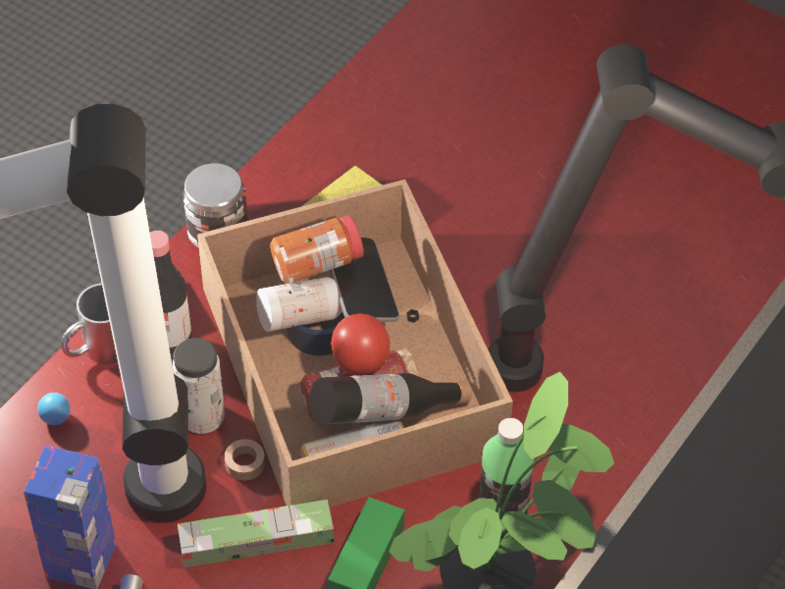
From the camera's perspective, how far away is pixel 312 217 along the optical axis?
2.73 m

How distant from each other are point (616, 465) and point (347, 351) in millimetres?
387

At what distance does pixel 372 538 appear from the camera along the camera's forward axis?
2.48 meters

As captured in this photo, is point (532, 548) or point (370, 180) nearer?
point (532, 548)

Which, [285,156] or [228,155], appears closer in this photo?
[285,156]

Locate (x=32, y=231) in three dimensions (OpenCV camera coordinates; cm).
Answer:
(-71.9, -12.6, 395.7)

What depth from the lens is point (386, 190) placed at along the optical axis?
274.5 centimetres

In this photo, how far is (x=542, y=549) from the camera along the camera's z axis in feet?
7.30

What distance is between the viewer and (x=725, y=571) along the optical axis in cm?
308.6

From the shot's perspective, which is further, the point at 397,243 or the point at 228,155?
the point at 228,155

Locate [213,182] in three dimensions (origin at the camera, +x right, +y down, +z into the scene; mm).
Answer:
(-251, -157, 2771)

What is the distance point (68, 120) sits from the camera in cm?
414.5

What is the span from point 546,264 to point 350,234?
303mm

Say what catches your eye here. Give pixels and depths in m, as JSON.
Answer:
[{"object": "box", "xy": [71, 516], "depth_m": 2.353}, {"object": "jar", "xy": [316, 248], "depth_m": 2.643}]

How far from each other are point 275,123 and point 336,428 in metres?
1.61

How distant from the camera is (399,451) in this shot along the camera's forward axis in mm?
2517

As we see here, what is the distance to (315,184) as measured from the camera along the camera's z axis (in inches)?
114.40

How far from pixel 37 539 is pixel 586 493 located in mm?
705
